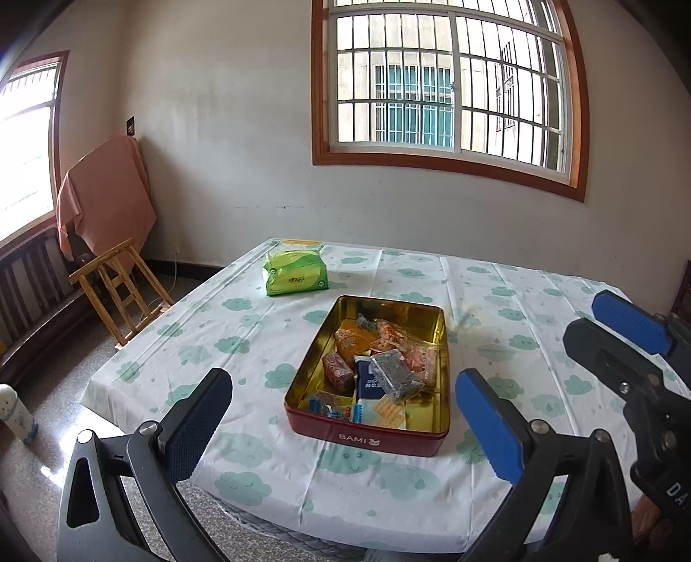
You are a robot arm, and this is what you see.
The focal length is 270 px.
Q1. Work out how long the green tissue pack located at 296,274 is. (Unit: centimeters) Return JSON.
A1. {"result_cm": 13.1}

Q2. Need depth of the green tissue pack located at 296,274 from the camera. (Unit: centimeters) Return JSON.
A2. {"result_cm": 54.3}

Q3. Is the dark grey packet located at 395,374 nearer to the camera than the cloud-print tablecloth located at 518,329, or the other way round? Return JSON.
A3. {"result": "dark grey packet"}

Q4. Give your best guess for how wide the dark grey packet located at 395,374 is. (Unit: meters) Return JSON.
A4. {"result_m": 0.039}

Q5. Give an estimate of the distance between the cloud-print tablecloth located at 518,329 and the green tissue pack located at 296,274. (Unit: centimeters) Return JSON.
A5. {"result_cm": 46.5}

